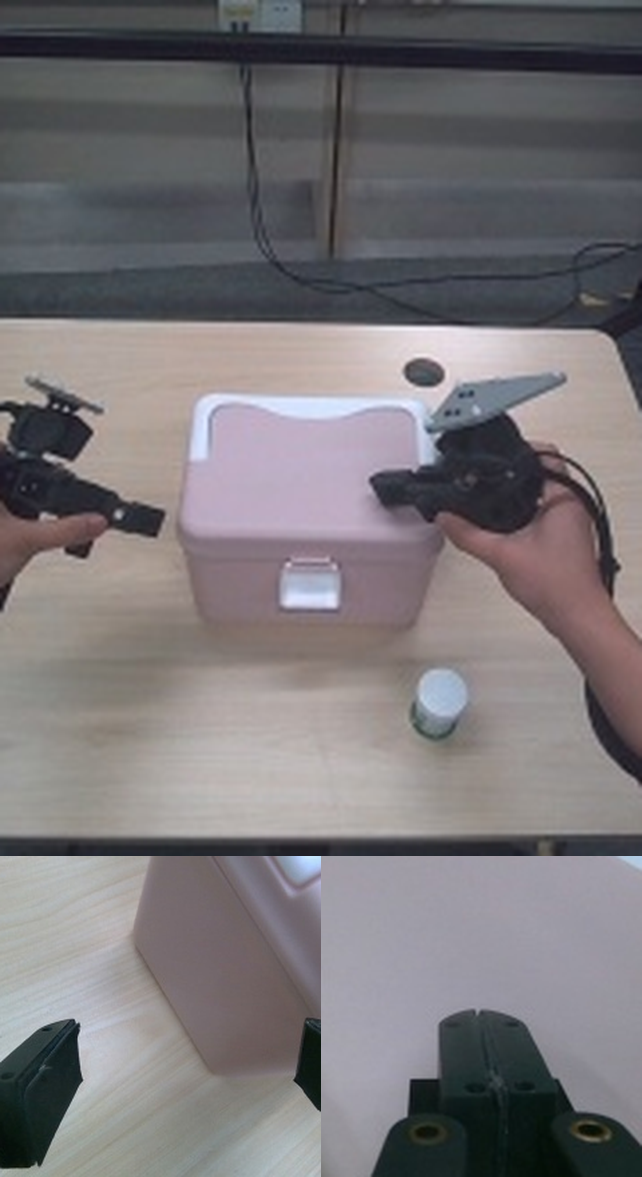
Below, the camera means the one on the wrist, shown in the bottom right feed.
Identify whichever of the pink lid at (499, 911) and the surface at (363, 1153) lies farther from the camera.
pink lid at (499, 911)
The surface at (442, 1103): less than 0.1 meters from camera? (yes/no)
Yes
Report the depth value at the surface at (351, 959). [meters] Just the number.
0.128
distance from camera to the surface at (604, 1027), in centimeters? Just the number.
11.1
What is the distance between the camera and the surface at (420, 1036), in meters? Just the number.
0.108
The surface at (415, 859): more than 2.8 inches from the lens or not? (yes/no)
Yes
